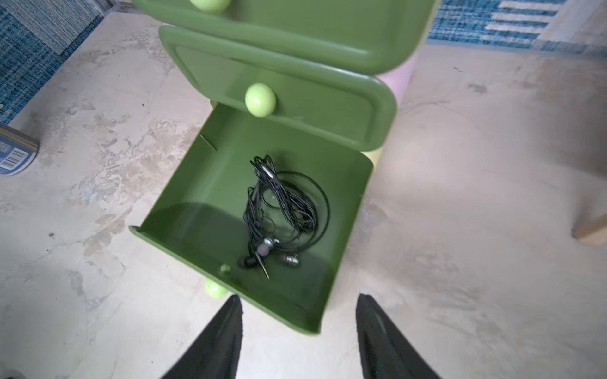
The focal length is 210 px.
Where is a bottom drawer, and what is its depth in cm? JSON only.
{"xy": [194, 225], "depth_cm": 26.3}
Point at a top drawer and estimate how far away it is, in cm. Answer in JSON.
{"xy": [359, 36], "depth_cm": 10.1}
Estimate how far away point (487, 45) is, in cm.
33.1
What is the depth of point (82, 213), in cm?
29.7
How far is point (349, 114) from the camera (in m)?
0.15
